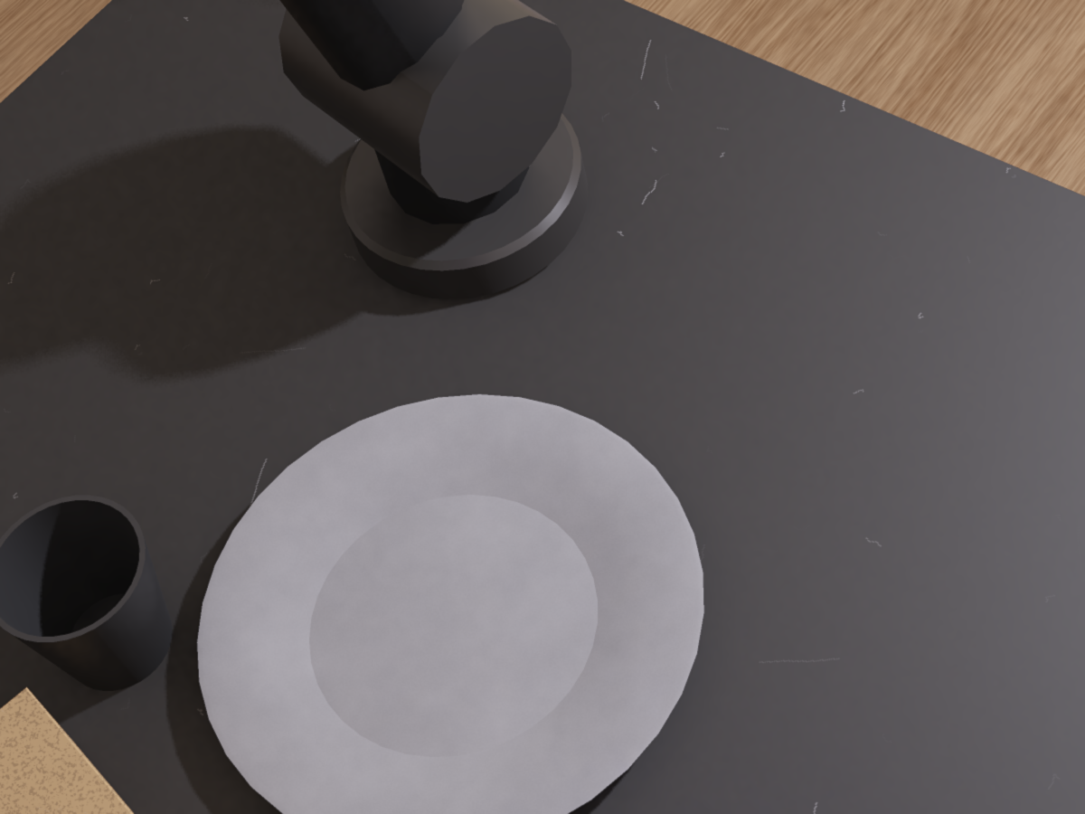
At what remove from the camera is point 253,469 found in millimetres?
1089

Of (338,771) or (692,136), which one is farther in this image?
(692,136)

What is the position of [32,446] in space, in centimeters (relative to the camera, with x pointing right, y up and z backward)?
(-29.4, -2.3, -112.5)

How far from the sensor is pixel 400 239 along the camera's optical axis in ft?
3.67

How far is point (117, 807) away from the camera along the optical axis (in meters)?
0.91

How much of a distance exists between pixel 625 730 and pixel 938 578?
177 millimetres

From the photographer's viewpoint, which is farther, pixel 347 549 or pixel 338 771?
pixel 347 549

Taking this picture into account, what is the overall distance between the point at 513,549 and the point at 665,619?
97 mm

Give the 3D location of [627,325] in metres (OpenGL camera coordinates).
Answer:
(0.048, 0.046, -1.102)

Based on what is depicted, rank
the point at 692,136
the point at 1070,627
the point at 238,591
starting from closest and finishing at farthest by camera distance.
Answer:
the point at 1070,627 < the point at 238,591 < the point at 692,136

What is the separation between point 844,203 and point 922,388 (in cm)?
13.7

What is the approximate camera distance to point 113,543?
102.0cm

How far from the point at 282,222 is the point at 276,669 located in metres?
0.31

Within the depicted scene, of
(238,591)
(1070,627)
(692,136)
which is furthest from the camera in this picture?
(692,136)

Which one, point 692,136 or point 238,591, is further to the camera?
point 692,136

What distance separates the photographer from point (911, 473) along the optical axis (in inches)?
40.04

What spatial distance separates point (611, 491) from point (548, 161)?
218mm

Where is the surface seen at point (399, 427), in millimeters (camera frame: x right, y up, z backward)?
(-78, -11, -1069)

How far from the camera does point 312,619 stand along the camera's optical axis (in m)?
1.02

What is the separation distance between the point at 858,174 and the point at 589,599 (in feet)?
1.02

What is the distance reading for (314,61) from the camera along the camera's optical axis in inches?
41.38

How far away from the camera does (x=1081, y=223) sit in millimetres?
1089

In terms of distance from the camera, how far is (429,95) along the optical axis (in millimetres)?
997
